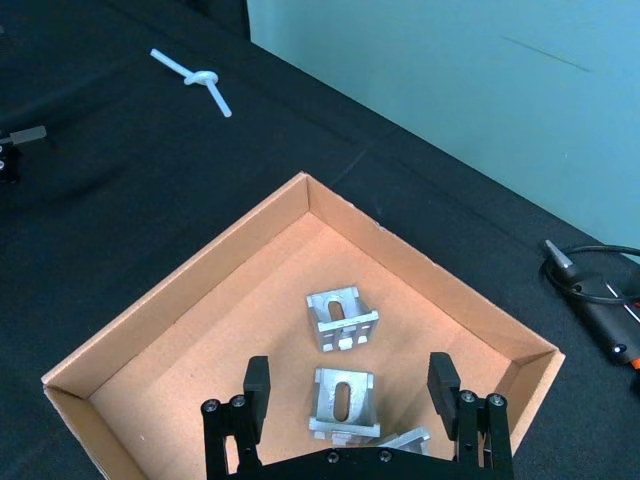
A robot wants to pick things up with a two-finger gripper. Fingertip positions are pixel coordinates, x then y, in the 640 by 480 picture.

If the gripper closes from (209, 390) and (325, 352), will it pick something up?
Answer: No

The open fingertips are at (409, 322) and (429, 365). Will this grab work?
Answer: No

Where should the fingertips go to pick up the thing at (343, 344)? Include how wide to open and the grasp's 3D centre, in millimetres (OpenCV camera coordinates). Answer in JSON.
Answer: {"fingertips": [[290, 358], [396, 320]], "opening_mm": 72, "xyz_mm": [16, 61, 247]}

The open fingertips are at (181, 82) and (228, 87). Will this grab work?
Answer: No

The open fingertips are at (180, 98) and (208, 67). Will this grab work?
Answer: Yes

